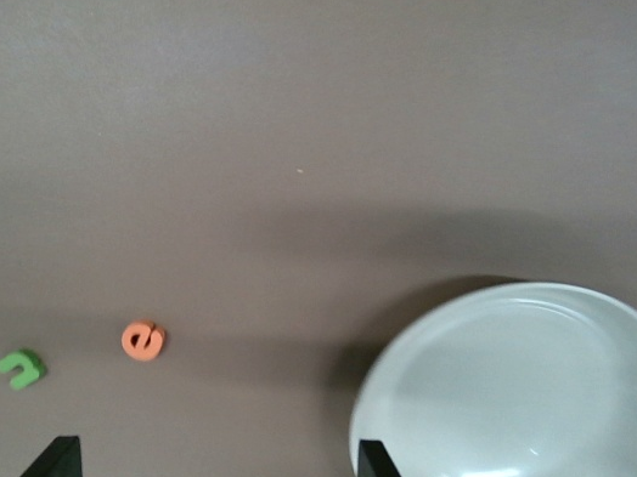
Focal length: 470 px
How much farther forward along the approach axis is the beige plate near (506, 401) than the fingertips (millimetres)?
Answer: 135 mm
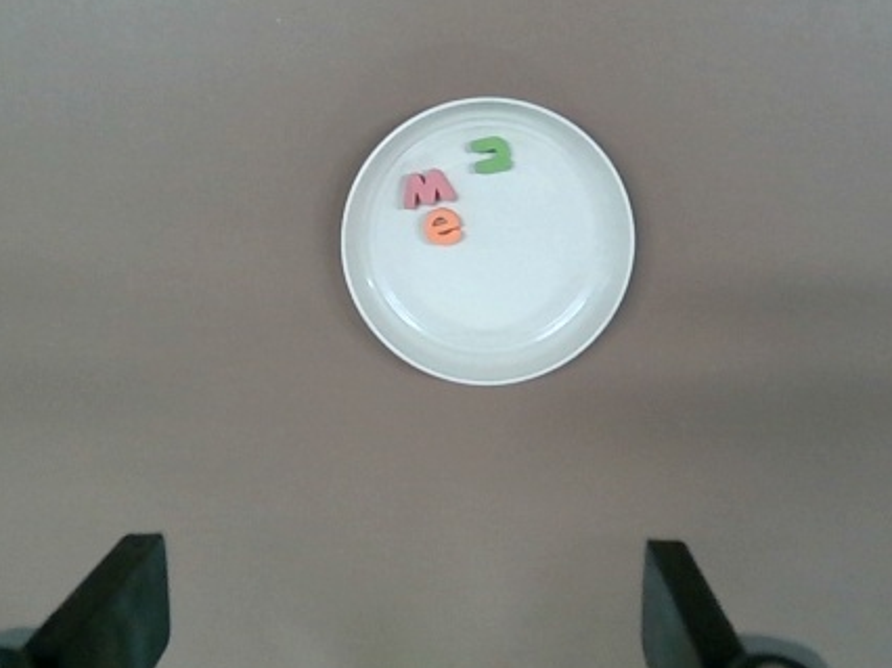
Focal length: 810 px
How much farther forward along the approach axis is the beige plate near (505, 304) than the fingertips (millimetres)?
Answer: 415 mm
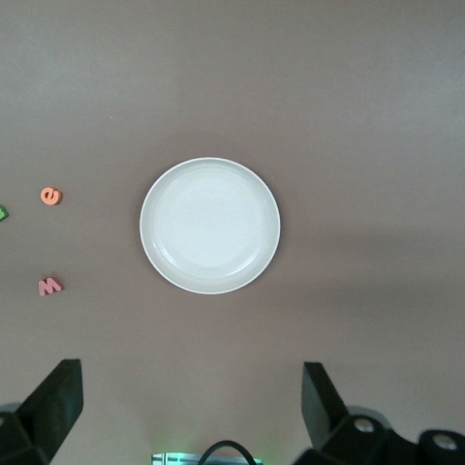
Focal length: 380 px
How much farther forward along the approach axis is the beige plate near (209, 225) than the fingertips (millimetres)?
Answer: 392 mm
